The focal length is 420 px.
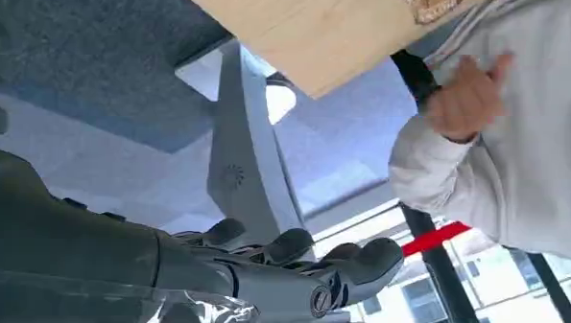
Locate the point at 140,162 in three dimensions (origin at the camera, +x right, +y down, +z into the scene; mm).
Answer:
(-745, 4, 2138)

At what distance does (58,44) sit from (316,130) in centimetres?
152.2

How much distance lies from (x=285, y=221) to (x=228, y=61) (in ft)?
2.20

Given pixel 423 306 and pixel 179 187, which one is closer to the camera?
pixel 179 187

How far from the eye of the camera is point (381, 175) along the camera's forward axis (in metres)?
3.66

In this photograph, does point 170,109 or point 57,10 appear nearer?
point 57,10

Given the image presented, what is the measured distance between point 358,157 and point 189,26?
193.4 centimetres

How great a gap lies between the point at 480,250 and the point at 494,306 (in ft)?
1.41

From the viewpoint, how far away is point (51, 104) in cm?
158.0

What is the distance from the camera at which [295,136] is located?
99.28 inches

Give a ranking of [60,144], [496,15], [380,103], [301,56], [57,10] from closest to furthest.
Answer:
[301,56]
[496,15]
[57,10]
[60,144]
[380,103]

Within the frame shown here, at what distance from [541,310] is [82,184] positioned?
317.7cm

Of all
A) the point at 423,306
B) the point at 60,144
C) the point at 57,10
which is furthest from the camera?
the point at 423,306

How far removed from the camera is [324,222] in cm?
413.2

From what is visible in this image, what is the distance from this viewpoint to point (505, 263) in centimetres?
324.4

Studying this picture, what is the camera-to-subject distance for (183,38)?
1.51 meters

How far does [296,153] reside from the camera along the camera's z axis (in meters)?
2.73

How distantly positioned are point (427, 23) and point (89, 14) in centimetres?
112.9

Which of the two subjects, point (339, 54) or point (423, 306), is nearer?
point (339, 54)

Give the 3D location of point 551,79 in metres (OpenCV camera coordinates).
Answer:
(0.475, -0.148, 0.729)

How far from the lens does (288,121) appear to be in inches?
91.33

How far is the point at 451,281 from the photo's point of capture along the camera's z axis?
3.30 m

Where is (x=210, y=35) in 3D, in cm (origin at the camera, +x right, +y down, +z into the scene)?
(-27.9, -47.0, 153.7)
